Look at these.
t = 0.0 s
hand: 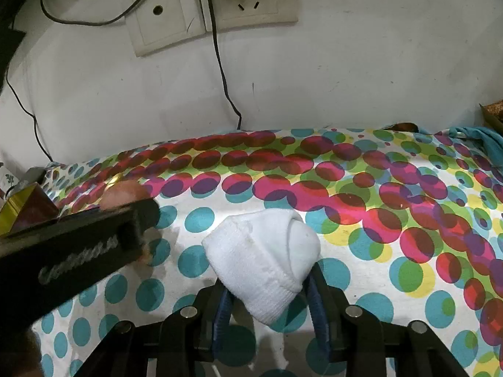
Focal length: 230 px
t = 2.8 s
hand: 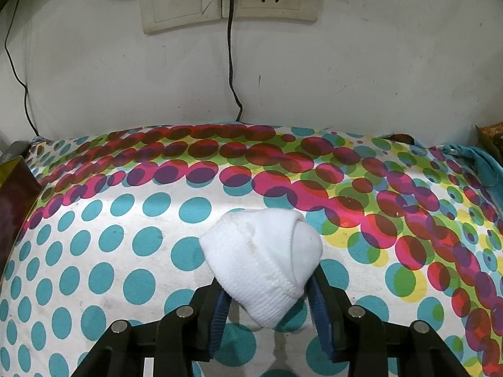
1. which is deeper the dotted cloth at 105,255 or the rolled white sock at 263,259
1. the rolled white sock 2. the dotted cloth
2
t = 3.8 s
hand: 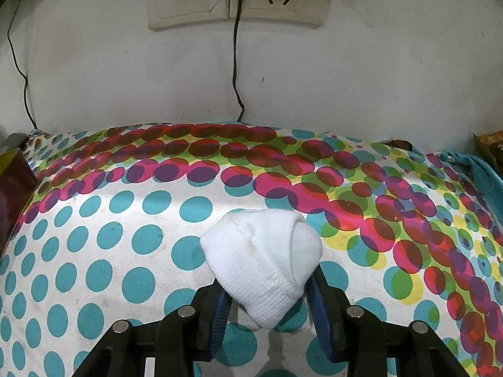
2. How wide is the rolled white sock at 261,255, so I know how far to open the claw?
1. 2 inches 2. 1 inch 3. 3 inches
1
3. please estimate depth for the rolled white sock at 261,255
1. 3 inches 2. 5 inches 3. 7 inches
1
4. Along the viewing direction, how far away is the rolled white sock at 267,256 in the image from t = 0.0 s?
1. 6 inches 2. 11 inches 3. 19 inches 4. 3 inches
4
